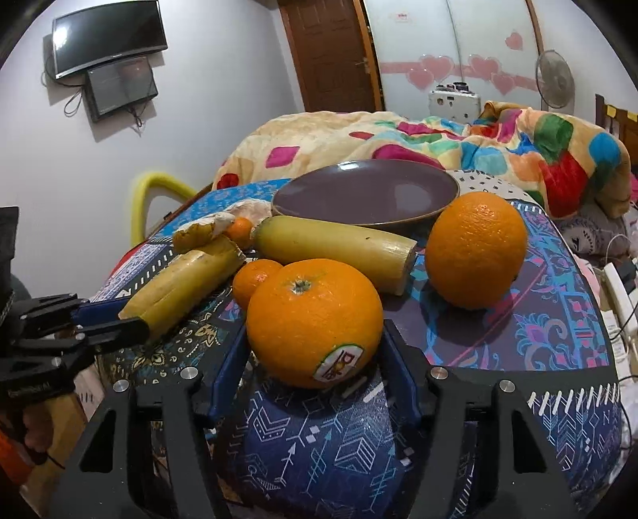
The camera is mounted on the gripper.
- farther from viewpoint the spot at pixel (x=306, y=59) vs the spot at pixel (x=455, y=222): the spot at pixel (x=306, y=59)
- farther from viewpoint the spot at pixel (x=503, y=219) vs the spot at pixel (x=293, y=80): the spot at pixel (x=293, y=80)
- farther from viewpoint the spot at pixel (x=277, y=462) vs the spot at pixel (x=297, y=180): the spot at pixel (x=297, y=180)
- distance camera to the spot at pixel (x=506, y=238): 8.6 cm
